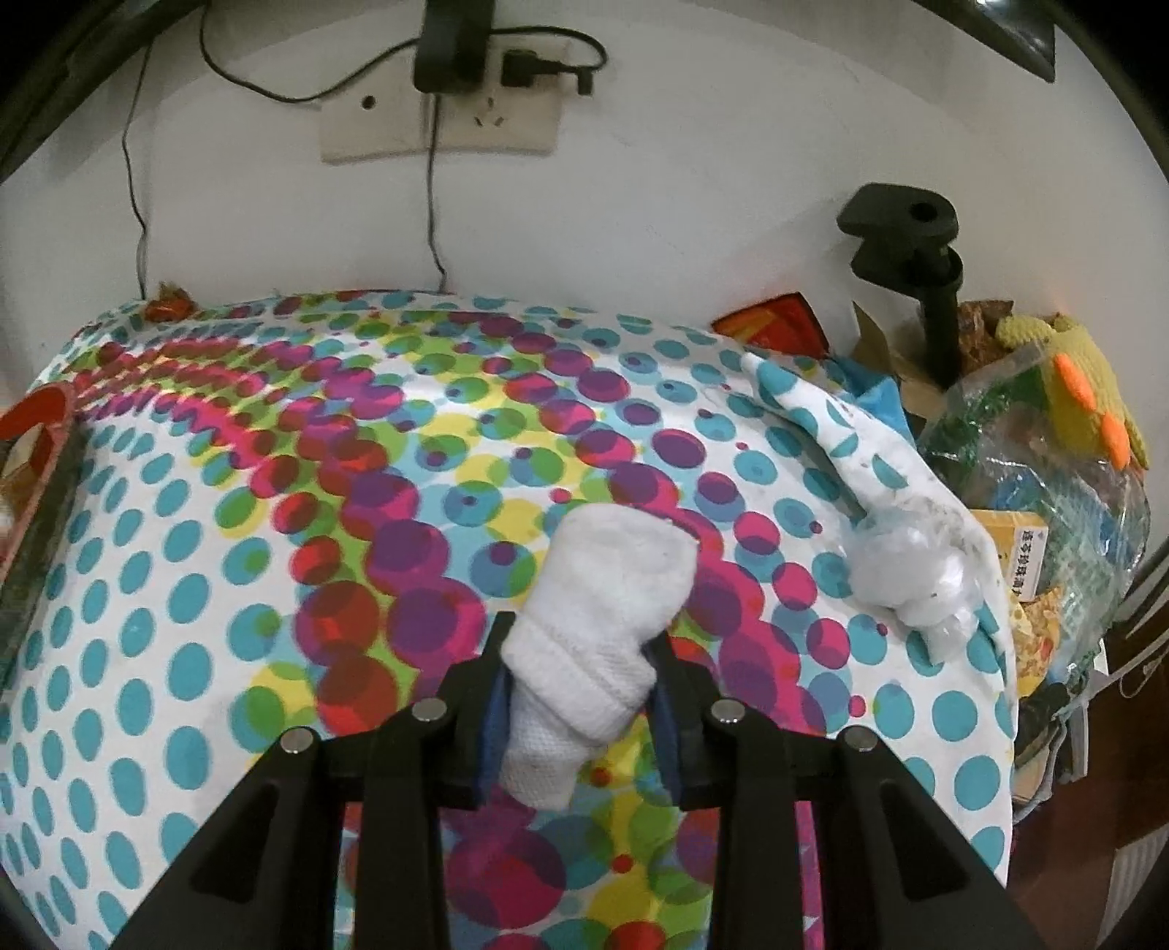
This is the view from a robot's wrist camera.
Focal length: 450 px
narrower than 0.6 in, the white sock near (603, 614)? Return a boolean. false
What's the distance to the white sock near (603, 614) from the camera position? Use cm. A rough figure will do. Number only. 9
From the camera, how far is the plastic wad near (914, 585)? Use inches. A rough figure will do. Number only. 6
